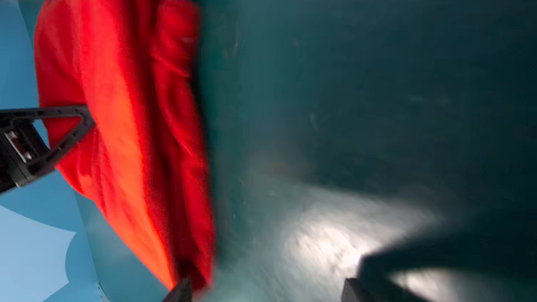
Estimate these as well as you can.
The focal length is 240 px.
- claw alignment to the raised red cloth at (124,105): Left: 7 cm, up: 5 cm.
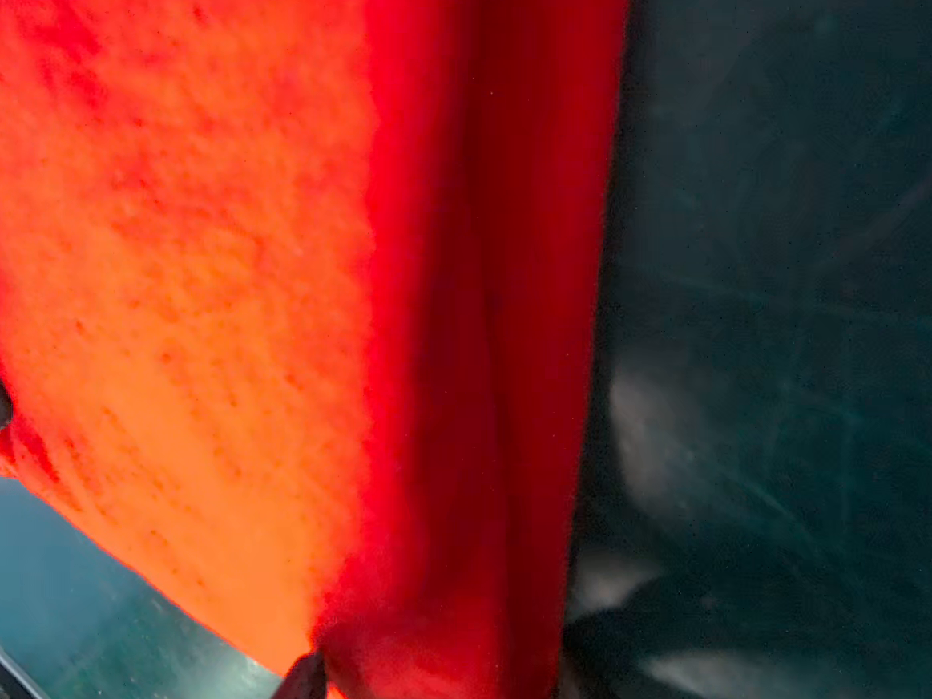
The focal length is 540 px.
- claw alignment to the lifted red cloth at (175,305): Left: 4 cm, up: 6 cm.
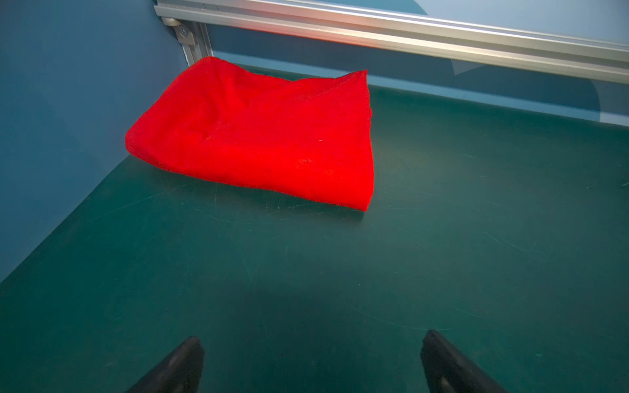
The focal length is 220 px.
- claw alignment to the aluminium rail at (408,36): Right: 12 cm, up: 14 cm.
